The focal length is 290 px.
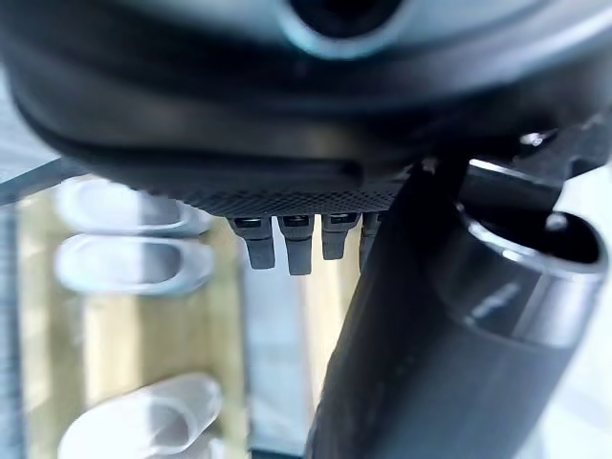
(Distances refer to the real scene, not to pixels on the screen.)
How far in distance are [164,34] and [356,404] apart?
3.12 inches

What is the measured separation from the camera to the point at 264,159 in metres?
0.056

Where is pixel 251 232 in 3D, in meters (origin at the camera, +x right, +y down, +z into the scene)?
(-0.032, -0.004, 0.138)

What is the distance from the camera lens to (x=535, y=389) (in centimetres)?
5.4

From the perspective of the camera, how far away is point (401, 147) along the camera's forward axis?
0.054 m

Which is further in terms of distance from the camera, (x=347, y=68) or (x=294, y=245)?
(x=294, y=245)

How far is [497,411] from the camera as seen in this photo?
0.184 ft

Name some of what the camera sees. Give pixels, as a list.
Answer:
- slippers (135, 240)

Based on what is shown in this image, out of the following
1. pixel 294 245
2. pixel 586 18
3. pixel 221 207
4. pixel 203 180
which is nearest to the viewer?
pixel 586 18

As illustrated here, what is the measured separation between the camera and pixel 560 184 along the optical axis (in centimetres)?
5.0

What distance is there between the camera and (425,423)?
0.060 metres

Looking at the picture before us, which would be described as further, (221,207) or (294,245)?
(294,245)

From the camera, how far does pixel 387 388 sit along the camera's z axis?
0.063 metres

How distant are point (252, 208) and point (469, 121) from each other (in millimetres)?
63

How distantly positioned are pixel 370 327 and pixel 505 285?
0.096ft

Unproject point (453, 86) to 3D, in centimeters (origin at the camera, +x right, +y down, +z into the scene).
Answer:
(2.1, -2.4, 4.5)

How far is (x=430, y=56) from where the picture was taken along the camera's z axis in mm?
42

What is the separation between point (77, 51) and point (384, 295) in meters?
0.065
